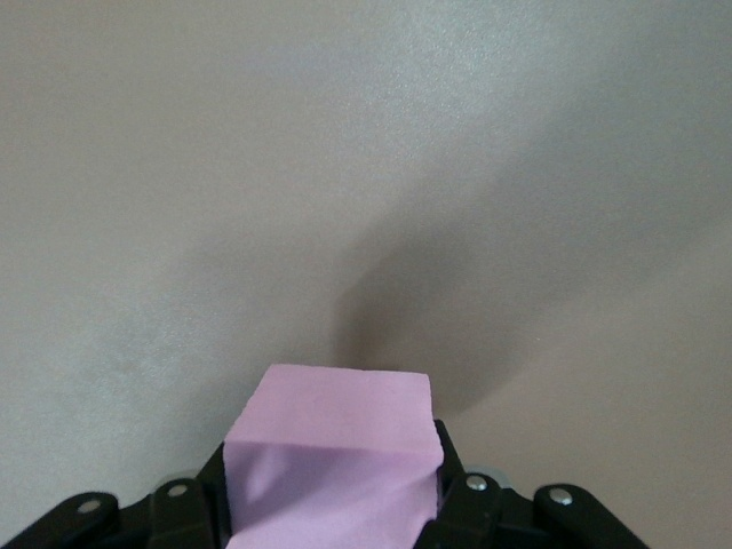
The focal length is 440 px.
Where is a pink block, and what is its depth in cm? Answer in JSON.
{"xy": [334, 451], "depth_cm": 12.2}
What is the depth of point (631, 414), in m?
0.226
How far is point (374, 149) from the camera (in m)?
0.199
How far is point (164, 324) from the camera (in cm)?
21.6
